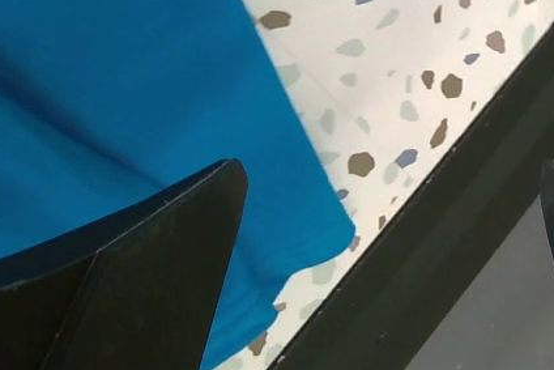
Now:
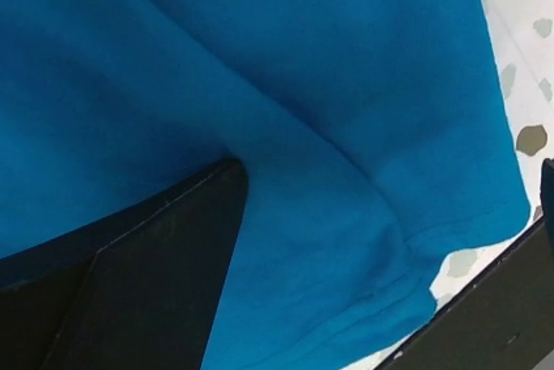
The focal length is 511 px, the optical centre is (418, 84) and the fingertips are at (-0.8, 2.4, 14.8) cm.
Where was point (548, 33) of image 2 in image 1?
[354, 83]
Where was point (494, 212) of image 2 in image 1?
[323, 234]
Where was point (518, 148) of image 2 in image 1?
[350, 172]
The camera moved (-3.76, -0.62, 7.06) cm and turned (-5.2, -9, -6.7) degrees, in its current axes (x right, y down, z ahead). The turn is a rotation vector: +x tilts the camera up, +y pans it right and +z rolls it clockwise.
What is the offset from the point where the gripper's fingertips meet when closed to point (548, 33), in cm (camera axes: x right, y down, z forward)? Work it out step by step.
Match in image 1: (354, 83)
Lens distortion: small
Without the rotation = (354, 83) rotated by (5.2, 9, 6.7) degrees = (438, 34)
Parallax in x = 438 − 548 = -110 px
Pixels from centre = 438 − 418 = 20 px
Depth = (focal length × move right − pixels from centre × move ahead) / parallax = (511 × (-3.76) − 20 × 7.06) / (-110) = (-1921.36 − 141.2) / (-110) = -2062.56 / (-110) = 18.8 cm
Right of the camera = (x − centre x) × depth / focal length = (548 − 418) × 18.8 / 511 = 4.8 cm
Down from the camera = (y − centre y) × depth / focal length = (33 − 84) × 18.8 / 511 = -1.9 cm
From the fingertips = (right, down, depth) − fingertips = (4.8, -1.9, 18.8) − (-0.8, 2.4, 14.8) = (5.6, -4.3, 4.0) cm
Would closing now pinch that exact spot? no
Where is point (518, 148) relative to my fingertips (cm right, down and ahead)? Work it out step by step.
Match in image 1: (350, 172)
Lens distortion: small
Without the rotation = (350, 172) rotated by (5.2, 9, 6.7) degrees = (424, 121)
Parallax in x = 424 − 518 = -94 px
Pixels from centre = 424 − 418 = 6 px
Depth = (focal length × move right − pixels from centre × move ahead) / parallax = (511 × (-3.76) − 6 × 7.06) / (-94) = (-1921.36 − 42.36) / (-94) = -1963.72 / (-94) = 20.9 cm
Right of the camera = (x − centre x) × depth / focal length = (518 − 418) × 20.9 / 511 = 4.1 cm
Down from the camera = (y − centre y) × depth / focal length = (148 − 84) × 20.9 / 511 = 2.6 cm
From the fingertips = (right, down, depth) − fingertips = (4.1, 2.6, 20.9) − (-0.8, 2.4, 14.8) = (4.9, 0.2, 6.1) cm
Would closing now pinch that exact spot? no
